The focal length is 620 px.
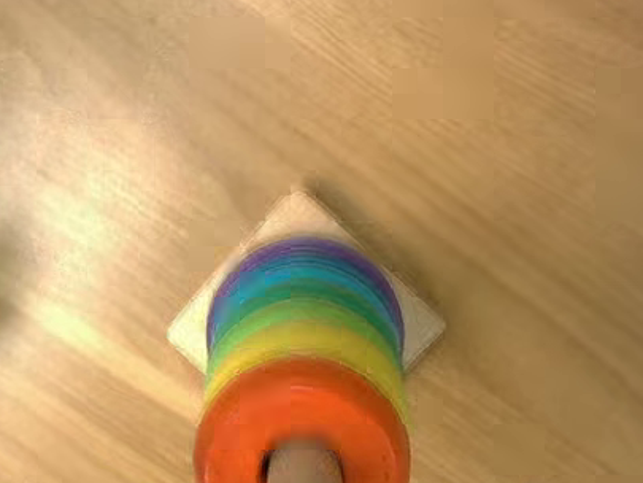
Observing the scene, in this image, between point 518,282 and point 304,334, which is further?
point 518,282

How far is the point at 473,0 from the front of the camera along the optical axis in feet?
0.874

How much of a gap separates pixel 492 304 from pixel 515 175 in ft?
0.183

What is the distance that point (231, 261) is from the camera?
258 mm

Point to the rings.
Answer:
[231, 455]

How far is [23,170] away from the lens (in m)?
0.266

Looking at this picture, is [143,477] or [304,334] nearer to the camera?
[304,334]

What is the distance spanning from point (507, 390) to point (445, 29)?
0.158m

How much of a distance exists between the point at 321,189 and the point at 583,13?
0.129 meters

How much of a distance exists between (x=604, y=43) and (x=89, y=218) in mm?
229

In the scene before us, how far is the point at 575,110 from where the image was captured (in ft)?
0.886

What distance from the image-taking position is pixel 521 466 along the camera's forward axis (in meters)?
0.279

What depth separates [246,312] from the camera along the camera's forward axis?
0.171 m

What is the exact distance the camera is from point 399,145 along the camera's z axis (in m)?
0.269

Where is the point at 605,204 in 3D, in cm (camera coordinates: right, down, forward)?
(12.1, -1.5, 27.3)

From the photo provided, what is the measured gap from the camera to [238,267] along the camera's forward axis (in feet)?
0.768

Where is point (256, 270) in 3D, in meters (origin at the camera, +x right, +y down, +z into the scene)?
(-0.022, 0.010, 0.210)
